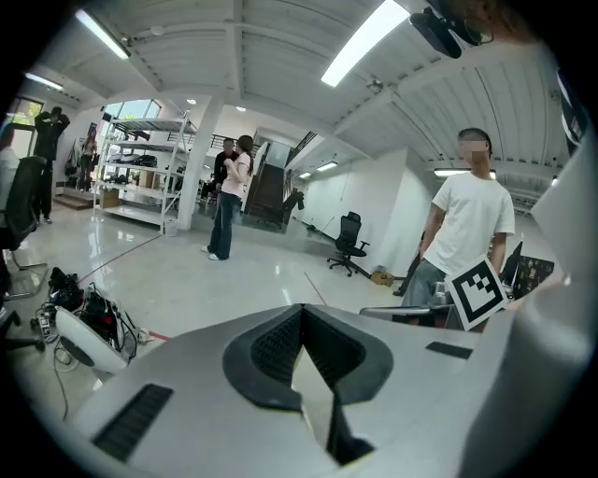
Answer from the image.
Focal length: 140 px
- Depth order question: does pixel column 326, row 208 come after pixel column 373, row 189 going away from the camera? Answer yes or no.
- Yes
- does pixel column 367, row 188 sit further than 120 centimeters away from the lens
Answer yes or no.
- Yes
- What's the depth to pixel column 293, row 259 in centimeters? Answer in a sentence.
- The estimated depth of pixel column 293, row 259 from the camera is 253 centimeters.
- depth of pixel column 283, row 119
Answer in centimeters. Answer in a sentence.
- The depth of pixel column 283, row 119 is 218 centimeters.
